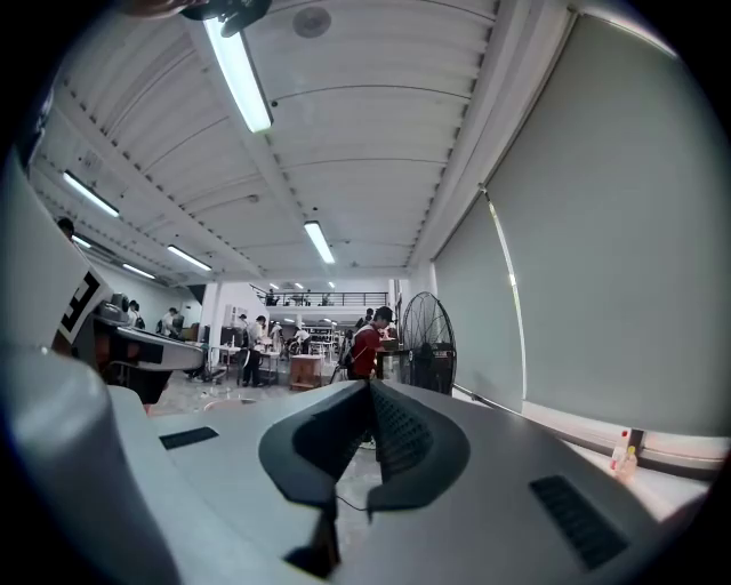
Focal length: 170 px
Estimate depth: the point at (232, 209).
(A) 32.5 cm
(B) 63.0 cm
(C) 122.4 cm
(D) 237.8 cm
(D)
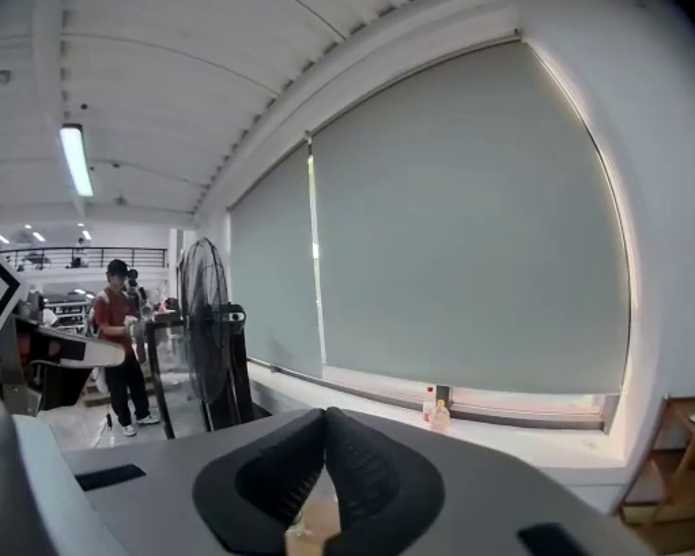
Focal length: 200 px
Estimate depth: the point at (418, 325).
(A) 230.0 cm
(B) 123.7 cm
(B)
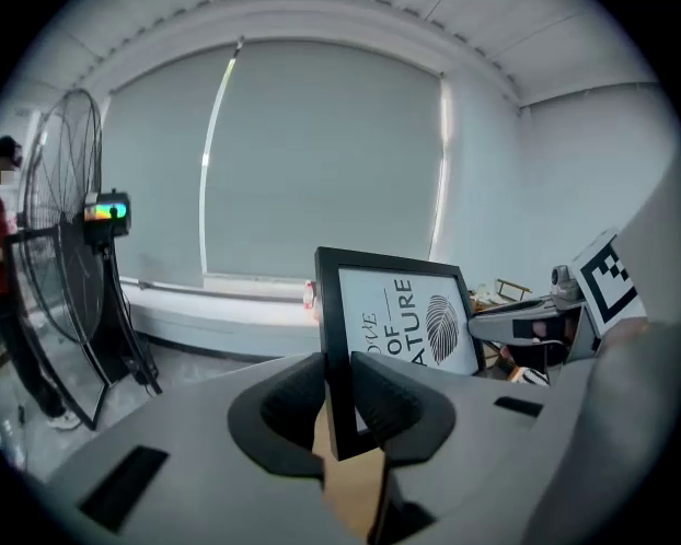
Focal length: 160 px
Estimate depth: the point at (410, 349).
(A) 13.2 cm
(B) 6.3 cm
(A)
